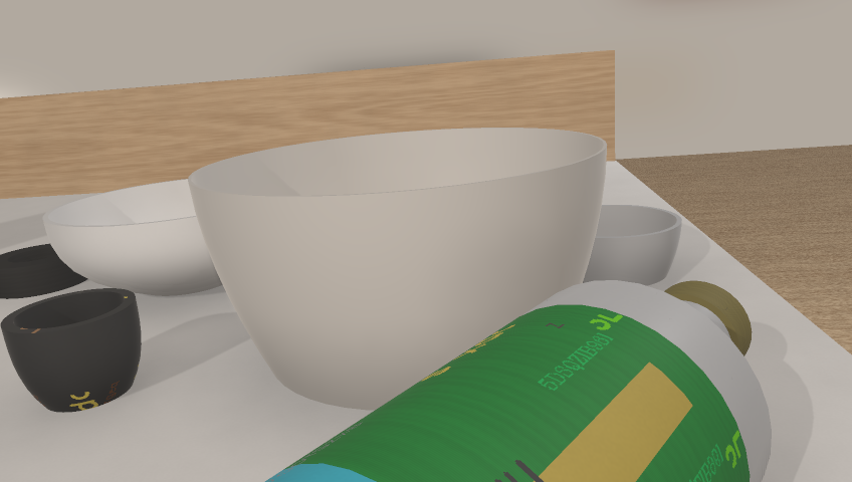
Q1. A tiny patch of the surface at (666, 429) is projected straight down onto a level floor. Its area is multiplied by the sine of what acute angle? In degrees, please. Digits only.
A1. 40

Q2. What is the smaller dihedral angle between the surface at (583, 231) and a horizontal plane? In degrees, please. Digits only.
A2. 79

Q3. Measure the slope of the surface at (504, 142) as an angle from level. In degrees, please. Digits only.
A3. 87

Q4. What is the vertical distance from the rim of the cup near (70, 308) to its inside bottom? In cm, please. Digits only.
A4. 2.9

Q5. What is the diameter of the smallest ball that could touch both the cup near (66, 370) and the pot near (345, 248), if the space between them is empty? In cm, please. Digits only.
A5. 3.5

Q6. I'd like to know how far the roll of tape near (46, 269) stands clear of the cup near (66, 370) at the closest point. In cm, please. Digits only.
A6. 14.1

